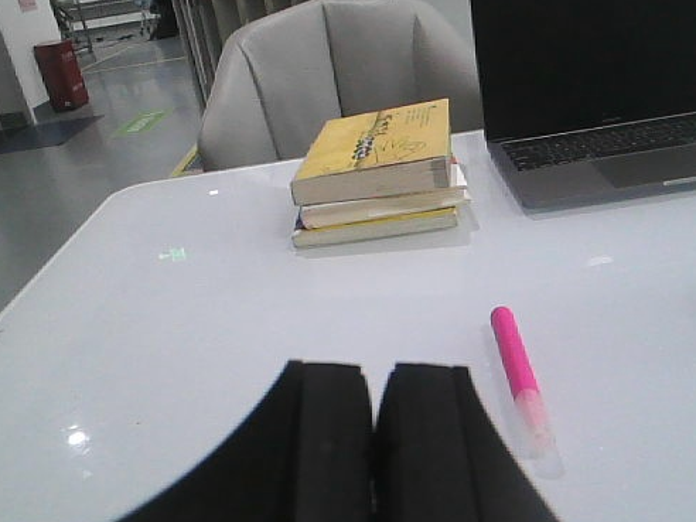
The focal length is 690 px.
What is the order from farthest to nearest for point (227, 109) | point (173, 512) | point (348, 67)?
point (348, 67) > point (227, 109) > point (173, 512)

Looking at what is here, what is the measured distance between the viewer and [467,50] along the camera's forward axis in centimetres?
110.5

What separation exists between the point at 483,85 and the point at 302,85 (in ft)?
1.442

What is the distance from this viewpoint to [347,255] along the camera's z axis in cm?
61.6

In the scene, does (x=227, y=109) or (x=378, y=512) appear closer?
(x=378, y=512)

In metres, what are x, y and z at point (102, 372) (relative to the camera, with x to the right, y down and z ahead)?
(-0.175, 0.080, 0.508)

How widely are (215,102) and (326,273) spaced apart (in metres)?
0.596

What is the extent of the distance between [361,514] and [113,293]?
1.937ft

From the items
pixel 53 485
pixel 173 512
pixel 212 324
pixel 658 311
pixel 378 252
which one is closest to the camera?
pixel 173 512

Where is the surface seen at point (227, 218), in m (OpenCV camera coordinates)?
(-0.131, -0.046, 0.757)

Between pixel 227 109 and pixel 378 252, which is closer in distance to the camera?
pixel 378 252

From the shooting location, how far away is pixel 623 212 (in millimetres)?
596

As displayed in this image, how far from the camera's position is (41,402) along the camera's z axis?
48.5 cm

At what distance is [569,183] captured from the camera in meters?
0.653

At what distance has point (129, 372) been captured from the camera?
50.2 cm

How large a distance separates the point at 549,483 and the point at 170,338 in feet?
1.018

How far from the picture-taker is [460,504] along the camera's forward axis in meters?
0.079

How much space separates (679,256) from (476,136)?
405mm

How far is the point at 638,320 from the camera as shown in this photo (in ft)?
1.461

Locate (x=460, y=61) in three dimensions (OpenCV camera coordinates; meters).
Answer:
(0.178, -0.316, 1.092)

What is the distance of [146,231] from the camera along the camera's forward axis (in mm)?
764

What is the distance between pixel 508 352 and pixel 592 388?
0.051 meters
